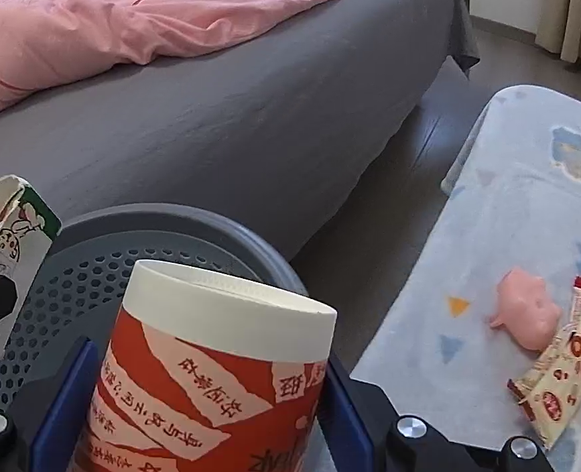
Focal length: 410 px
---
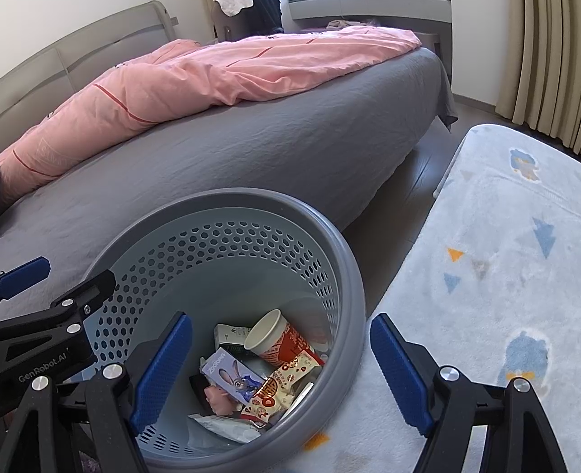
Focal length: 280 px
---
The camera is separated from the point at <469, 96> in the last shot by 1.424 m.
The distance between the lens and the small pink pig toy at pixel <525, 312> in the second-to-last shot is 0.201 m.
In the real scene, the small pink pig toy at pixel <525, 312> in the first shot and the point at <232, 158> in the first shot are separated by 0.308 m, point to point.
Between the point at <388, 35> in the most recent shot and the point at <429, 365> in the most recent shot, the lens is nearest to the point at <429, 365> in the most recent shot.
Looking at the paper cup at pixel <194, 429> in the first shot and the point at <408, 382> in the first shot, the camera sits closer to the paper cup at pixel <194, 429> in the first shot.
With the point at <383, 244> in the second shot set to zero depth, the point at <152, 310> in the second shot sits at -0.523 m.
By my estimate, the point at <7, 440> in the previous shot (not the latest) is 0.055 m from the camera.
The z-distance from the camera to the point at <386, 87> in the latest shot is 0.542 m.
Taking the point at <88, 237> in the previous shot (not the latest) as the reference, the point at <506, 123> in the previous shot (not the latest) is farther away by 0.072 m.
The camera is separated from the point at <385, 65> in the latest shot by 0.577 m.
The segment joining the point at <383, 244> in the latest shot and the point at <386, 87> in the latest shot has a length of 0.465 m.
